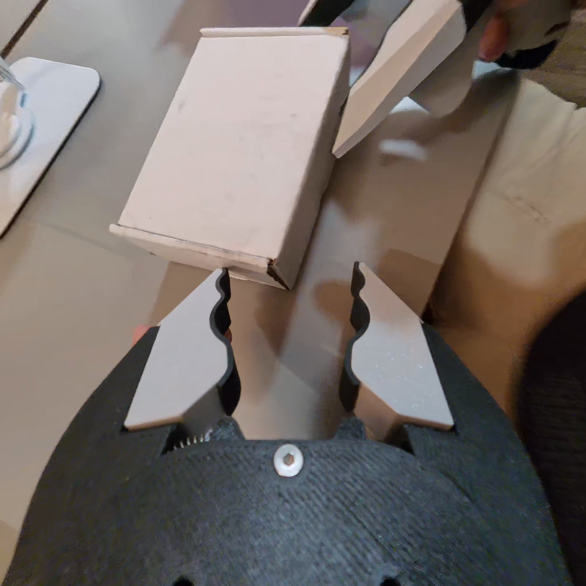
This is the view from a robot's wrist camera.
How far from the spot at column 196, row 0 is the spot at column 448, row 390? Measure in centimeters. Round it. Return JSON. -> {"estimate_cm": 43}
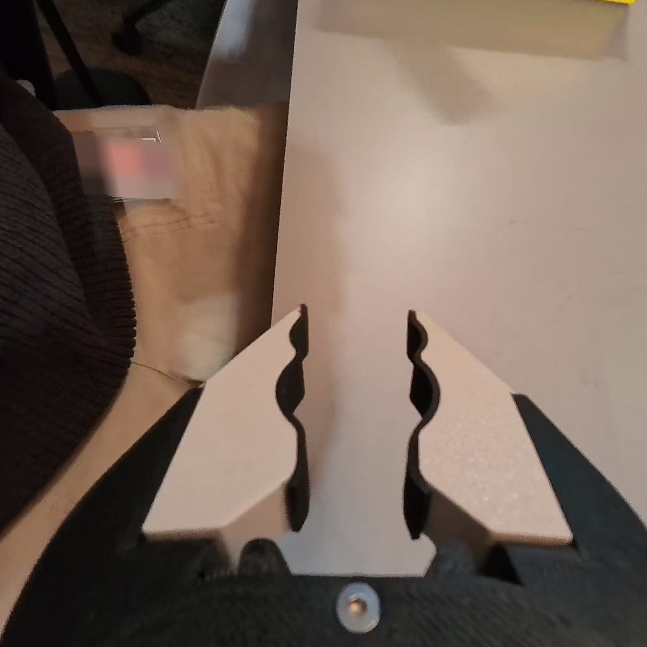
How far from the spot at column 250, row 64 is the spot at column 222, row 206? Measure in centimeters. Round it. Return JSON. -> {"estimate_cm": 55}
